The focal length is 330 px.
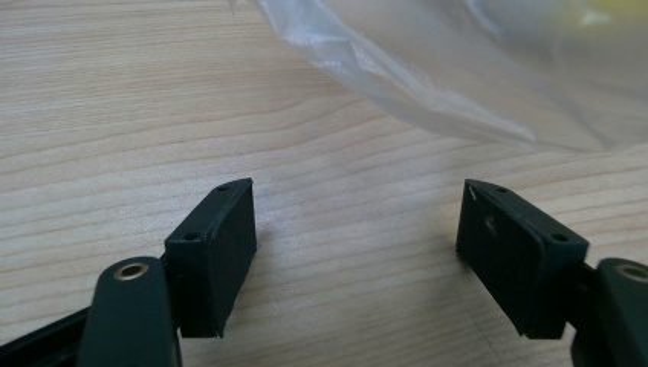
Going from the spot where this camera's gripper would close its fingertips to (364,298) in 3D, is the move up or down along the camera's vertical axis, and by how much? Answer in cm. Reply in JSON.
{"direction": "down", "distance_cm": 2.7}

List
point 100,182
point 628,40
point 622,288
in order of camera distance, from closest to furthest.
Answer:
point 622,288
point 100,182
point 628,40

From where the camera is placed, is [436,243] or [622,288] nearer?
[622,288]

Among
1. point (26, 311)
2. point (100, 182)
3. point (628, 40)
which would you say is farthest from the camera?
point (628, 40)

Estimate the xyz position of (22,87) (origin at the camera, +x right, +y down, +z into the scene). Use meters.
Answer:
(-0.130, -0.041, 0.142)

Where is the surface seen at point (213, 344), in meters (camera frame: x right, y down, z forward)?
(-0.031, 0.045, 0.091)

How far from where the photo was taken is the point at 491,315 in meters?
0.096

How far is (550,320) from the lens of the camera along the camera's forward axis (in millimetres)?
65

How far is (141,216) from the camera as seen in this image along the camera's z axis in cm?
11.2

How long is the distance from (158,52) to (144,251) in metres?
0.097

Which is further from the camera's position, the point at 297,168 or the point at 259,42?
the point at 259,42

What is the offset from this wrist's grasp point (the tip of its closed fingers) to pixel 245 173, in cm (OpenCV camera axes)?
(-3.8, -1.1, 0.7)

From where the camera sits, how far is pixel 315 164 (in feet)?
0.402

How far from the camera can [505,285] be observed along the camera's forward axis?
0.234 feet

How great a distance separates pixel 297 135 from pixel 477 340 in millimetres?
90

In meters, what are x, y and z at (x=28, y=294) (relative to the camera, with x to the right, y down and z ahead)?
(-0.089, 0.033, 0.099)

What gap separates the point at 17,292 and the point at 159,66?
100 millimetres

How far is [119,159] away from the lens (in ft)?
0.405

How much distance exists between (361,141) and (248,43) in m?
0.076

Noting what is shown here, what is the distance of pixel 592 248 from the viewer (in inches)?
4.19

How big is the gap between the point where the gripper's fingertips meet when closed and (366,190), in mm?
8

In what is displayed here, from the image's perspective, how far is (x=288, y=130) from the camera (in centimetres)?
13.0

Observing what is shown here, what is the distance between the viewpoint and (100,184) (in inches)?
4.65

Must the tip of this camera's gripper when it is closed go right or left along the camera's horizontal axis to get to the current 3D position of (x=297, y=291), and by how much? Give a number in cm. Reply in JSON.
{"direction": "left", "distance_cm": 1.8}

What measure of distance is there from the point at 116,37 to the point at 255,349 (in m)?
0.157

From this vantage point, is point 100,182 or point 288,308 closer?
point 288,308

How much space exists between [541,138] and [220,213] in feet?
0.406
